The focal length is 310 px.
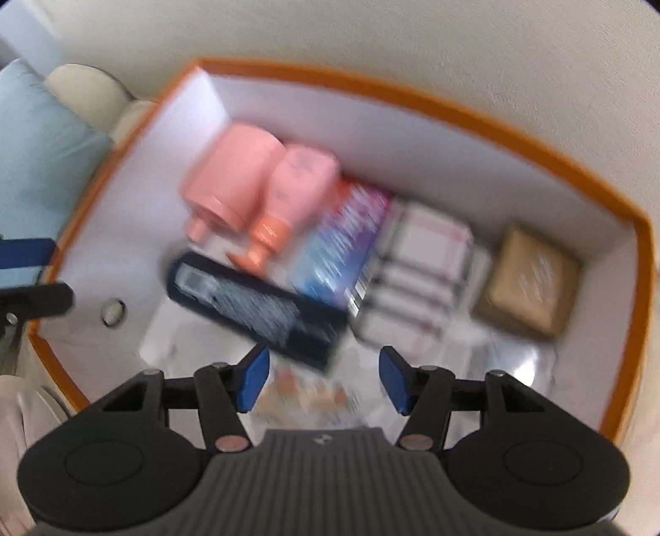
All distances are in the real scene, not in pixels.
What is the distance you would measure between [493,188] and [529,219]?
3.3 centimetres

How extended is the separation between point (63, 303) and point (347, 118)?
20.2 cm

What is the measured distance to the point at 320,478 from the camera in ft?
0.15

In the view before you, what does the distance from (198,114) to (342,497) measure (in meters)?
0.24

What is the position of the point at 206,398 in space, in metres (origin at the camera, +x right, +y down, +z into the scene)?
(-0.033, 0.034, 0.073)

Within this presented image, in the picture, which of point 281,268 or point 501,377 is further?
point 281,268

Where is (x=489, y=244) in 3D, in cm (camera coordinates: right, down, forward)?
(12.2, -1.9, 21.7)

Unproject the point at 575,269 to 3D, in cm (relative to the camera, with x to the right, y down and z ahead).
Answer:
(16.4, -0.2, 16.2)

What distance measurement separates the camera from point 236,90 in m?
0.19

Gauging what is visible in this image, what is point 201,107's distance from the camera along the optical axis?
0.19 meters

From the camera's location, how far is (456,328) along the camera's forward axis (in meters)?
0.20

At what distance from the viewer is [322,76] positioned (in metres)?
0.16

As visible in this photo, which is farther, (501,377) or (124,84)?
(124,84)

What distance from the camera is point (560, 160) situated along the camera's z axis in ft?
0.41

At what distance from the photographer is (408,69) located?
0.661 feet

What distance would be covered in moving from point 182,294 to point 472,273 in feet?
0.71

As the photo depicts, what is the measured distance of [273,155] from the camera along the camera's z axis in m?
0.22

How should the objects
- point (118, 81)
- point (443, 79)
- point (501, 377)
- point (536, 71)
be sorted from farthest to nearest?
point (118, 81) > point (443, 79) > point (536, 71) > point (501, 377)

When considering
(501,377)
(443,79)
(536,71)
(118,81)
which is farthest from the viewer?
(118,81)

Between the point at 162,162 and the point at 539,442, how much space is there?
24.2 centimetres

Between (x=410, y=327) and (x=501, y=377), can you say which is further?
(x=410, y=327)

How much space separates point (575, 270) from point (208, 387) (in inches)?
8.59

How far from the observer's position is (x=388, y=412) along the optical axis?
20.0 centimetres
